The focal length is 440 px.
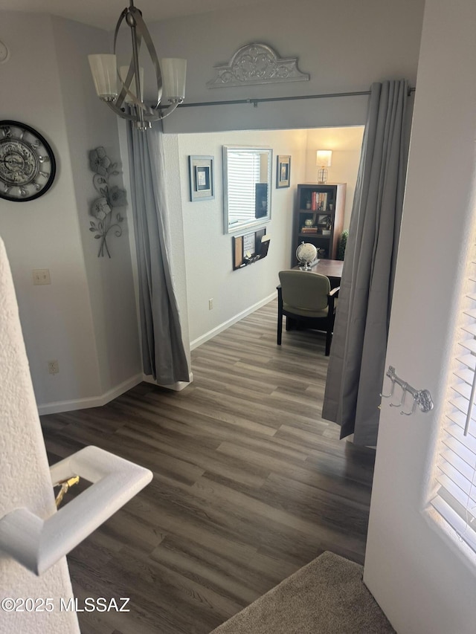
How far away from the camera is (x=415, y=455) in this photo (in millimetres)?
1578

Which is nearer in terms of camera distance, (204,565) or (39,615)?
(39,615)

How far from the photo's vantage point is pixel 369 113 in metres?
2.34

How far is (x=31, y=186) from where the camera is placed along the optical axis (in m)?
2.91

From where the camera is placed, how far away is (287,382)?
392 cm

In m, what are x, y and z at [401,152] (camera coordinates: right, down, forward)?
(0.87, -0.88, 2.32)

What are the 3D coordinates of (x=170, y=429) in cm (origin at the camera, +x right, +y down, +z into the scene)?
(-50, 84, 323)

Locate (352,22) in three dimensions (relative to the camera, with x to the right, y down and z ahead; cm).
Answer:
(62, -158, 233)

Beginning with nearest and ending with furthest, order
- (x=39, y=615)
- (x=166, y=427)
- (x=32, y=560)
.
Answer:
1. (x=32, y=560)
2. (x=39, y=615)
3. (x=166, y=427)

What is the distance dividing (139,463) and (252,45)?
2713 mm

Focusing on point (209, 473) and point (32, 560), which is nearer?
point (32, 560)

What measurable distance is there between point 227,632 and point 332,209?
17.5 ft

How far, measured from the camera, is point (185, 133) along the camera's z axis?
3039 millimetres

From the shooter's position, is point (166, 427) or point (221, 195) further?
point (221, 195)

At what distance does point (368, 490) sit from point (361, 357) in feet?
2.64

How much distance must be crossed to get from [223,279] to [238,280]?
14.0 inches

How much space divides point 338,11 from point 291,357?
9.58 feet

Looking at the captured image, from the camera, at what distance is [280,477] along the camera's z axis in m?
2.76

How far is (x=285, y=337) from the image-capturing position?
4.91 m

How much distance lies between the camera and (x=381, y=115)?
90.6 inches

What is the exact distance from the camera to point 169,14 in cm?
276

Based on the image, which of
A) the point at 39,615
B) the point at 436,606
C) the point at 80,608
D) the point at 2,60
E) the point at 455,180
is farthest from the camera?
the point at 2,60

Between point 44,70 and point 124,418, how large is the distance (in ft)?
8.04
